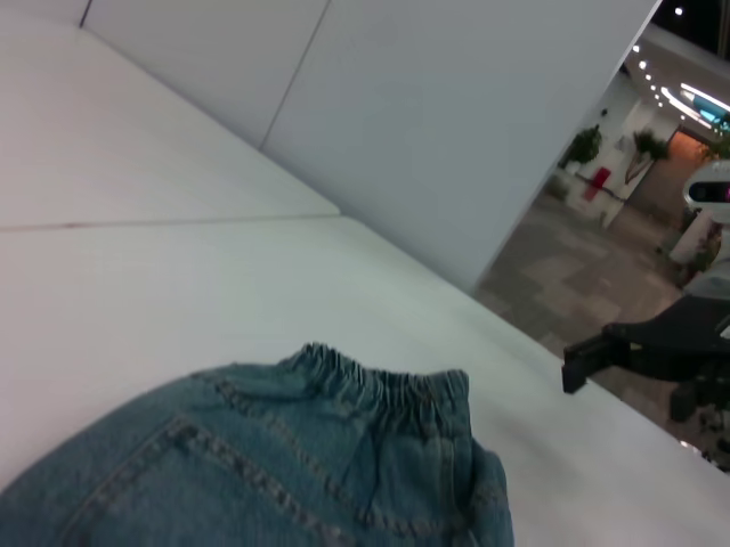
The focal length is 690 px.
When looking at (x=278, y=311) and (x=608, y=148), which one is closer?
(x=278, y=311)

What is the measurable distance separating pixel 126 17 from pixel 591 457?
956 millimetres

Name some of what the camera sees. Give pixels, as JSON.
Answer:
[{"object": "waist", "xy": [382, 382]}]

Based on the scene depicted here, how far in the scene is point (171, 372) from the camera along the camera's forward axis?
0.436 metres

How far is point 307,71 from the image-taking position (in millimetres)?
1001

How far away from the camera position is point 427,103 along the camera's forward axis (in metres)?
0.931

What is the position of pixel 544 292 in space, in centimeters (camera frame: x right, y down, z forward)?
(111.5, 9.2, 414.9)

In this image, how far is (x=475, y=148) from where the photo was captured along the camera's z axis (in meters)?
0.913

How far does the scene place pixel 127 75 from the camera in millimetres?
1057

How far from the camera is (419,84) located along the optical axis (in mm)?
932

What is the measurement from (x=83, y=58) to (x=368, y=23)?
0.422 m

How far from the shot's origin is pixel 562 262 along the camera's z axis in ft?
16.595

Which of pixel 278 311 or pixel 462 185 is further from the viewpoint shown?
pixel 462 185

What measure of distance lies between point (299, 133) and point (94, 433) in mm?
752

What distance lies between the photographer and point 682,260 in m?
7.188

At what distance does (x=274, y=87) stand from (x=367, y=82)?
0.499ft

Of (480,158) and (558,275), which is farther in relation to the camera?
(558,275)

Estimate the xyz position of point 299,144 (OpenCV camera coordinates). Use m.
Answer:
(-0.085, -0.196, 1.024)
